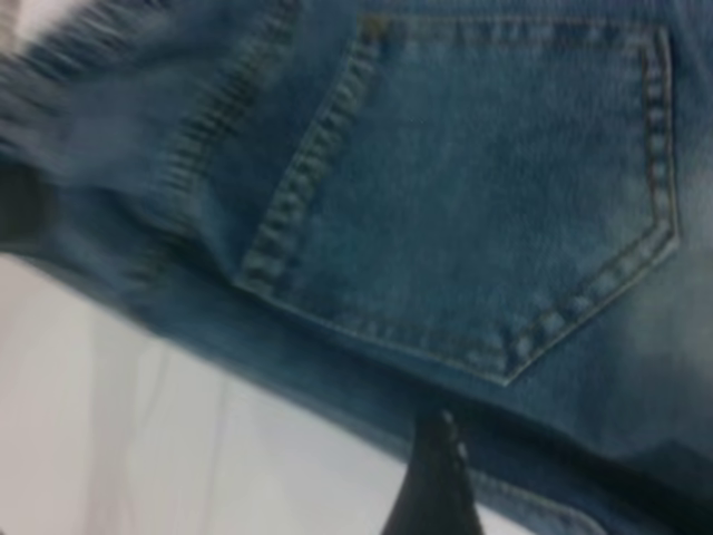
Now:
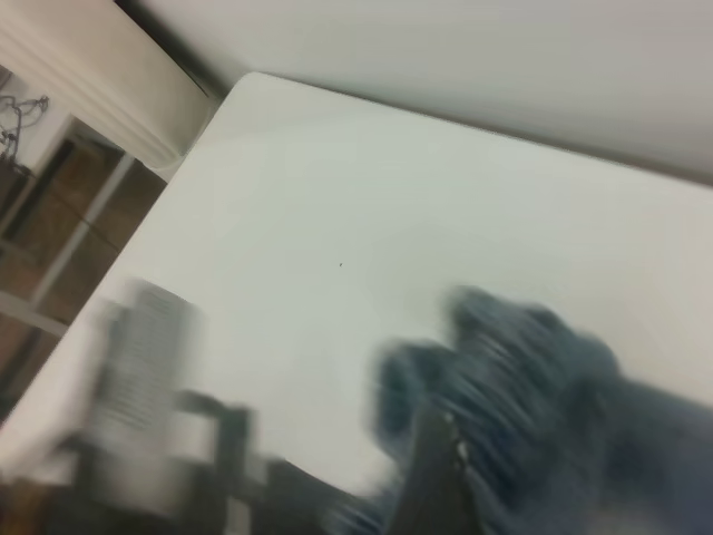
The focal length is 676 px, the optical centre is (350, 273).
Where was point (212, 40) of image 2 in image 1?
out of view
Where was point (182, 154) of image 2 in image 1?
out of view
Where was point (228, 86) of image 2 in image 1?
out of view
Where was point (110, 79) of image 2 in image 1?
out of view
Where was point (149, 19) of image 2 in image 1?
out of view
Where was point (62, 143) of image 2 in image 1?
out of view
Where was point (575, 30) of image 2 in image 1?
out of view
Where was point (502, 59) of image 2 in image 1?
out of view
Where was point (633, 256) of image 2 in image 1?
out of view
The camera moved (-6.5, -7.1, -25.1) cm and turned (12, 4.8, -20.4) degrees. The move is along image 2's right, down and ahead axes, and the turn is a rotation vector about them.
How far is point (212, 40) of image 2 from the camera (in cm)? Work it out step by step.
Match in image 1: out of view, so can't triangulate
Estimated depth ≈ 82.8 cm
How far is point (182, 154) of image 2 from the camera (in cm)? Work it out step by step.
Match in image 1: out of view, so can't triangulate
Estimated depth ≈ 93.7 cm
